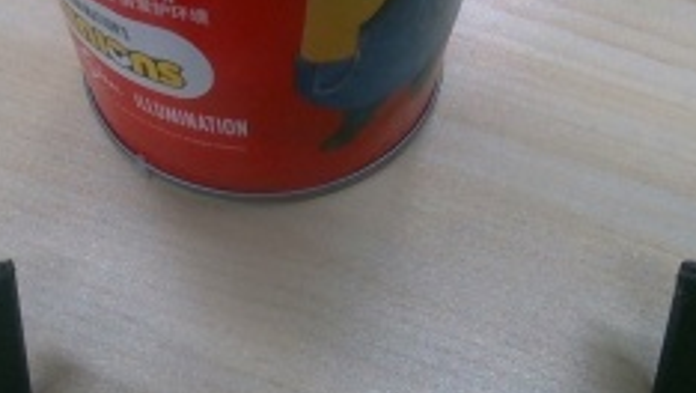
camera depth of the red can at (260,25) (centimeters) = 8.1
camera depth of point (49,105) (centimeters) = 12.1
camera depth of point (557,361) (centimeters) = 10.6
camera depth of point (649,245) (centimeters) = 11.9
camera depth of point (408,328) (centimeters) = 10.6
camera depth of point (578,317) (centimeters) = 11.0
